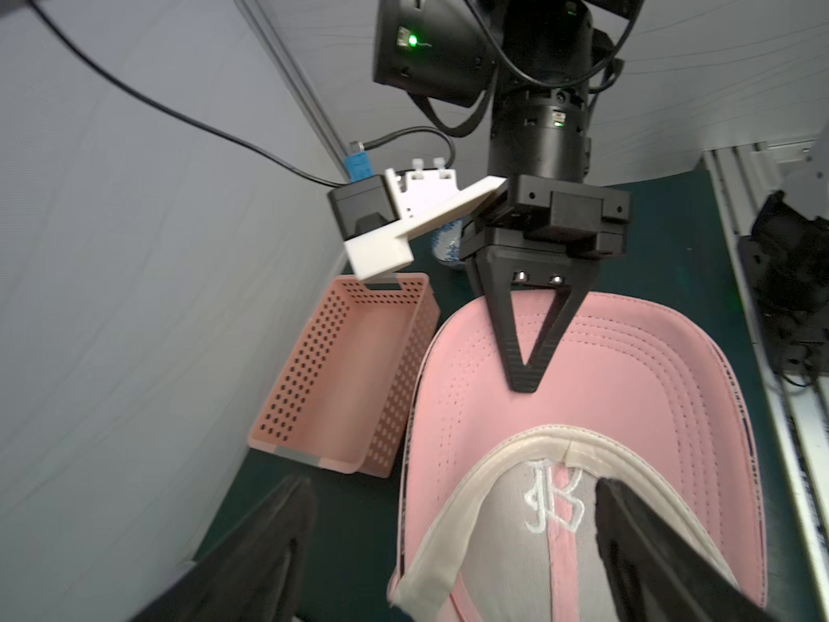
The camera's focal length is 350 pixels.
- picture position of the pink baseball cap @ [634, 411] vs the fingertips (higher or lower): Higher
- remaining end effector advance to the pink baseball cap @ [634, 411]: 3.1 inches
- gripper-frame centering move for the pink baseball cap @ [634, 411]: 3.9 inches right and 1.8 inches down
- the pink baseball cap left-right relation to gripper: Right
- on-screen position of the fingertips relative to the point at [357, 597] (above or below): Above
